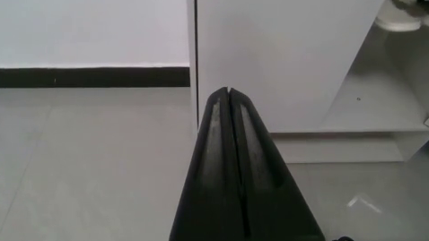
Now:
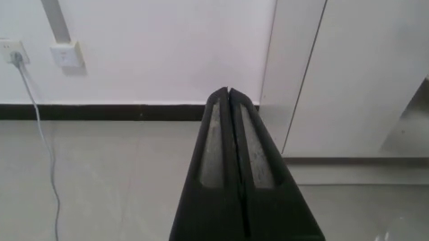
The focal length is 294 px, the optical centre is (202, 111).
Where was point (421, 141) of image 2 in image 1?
[379, 110]
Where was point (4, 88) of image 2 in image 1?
out of view
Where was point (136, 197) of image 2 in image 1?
[31, 181]
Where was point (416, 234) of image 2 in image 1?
[366, 223]
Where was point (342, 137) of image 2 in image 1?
[270, 107]
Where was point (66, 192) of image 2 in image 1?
out of view
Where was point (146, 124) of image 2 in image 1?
[59, 92]
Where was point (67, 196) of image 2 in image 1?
out of view
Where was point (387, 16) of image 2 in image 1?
out of view
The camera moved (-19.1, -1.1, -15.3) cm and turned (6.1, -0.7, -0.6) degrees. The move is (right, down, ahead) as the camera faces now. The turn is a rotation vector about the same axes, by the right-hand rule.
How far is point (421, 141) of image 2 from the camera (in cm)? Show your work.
In image 1: (379, 110)
Lens distortion: too large to triangulate
Estimated depth ≈ 72.5 cm
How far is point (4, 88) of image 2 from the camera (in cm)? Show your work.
In image 1: out of view, so can't triangulate
Estimated depth ≈ 85.6 cm
